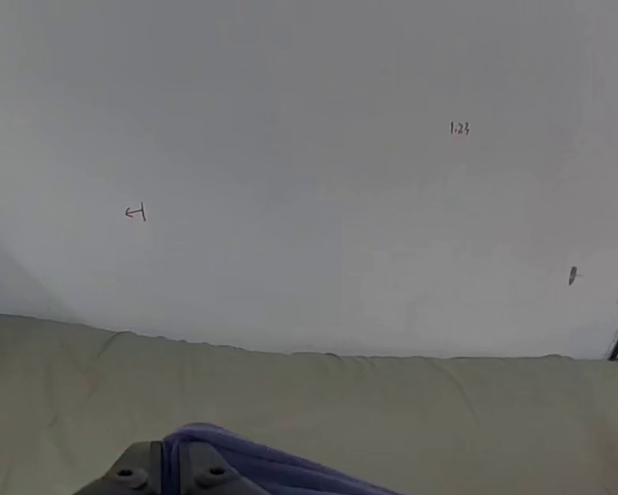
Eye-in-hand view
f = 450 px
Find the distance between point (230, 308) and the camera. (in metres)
About 0.959 m.

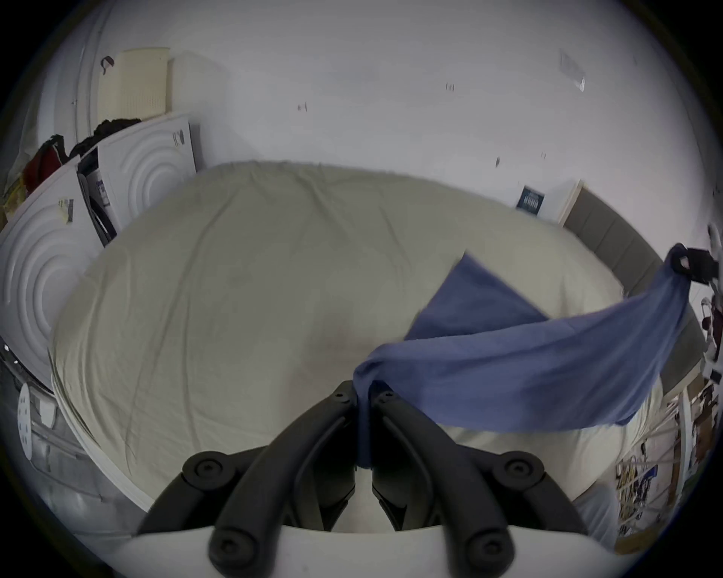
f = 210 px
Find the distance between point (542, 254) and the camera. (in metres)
About 0.569 m.

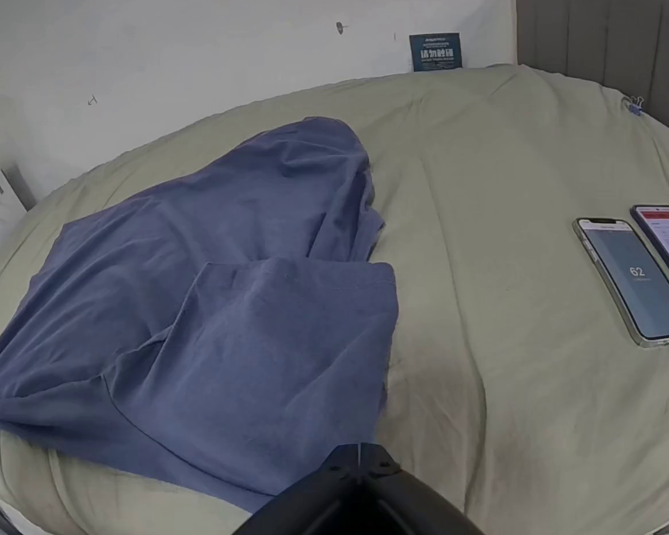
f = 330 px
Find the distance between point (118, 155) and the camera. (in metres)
About 1.143 m.

